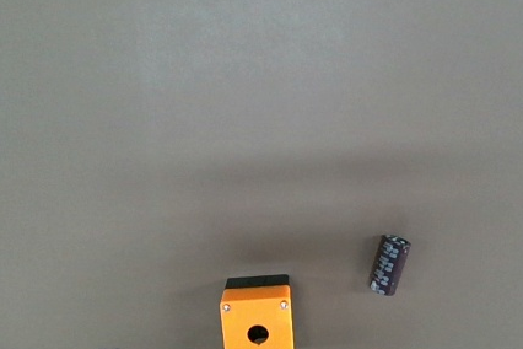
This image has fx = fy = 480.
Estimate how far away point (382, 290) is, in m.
0.524
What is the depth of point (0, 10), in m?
0.470
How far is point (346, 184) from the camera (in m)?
0.525
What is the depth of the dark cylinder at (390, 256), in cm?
52.6
